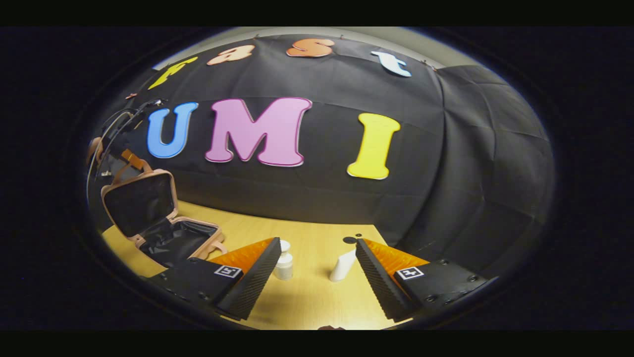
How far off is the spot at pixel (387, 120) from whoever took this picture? Roughly 15.6 inches from the viewpoint.
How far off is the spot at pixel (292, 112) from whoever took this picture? Roughly 14.8 inches from the viewpoint.
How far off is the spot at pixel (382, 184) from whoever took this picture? Roughly 20.0 inches from the viewpoint.
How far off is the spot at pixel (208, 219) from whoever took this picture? Roughly 19.8 inches from the viewpoint.
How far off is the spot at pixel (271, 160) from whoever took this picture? Roughly 17.5 inches from the viewpoint.
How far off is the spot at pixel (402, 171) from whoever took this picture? Roughly 19.2 inches from the viewpoint.
